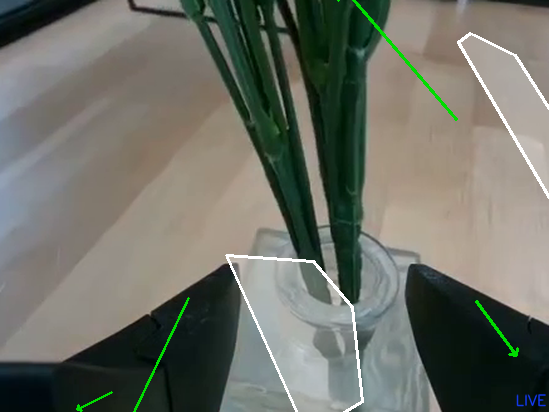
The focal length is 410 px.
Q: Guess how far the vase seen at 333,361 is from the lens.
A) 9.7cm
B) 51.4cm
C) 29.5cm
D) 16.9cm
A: D
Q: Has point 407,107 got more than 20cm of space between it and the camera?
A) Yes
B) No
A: A
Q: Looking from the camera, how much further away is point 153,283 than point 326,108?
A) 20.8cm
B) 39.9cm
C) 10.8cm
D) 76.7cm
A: C
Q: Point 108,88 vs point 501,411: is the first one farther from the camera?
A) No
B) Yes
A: B
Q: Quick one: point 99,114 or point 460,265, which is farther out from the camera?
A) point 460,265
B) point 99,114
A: B
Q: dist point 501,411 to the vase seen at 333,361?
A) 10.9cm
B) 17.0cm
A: A
